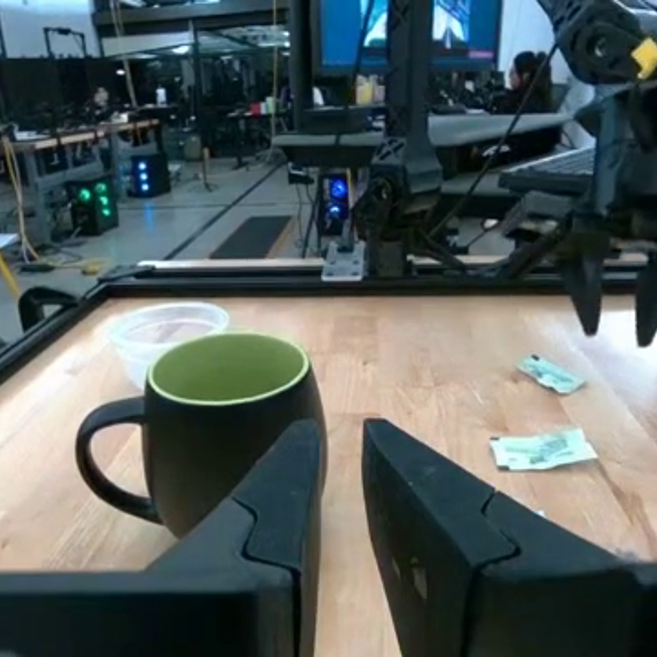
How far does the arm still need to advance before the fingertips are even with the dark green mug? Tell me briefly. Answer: Around 14.6 centimeters to go.
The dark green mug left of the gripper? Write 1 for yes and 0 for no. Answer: 1
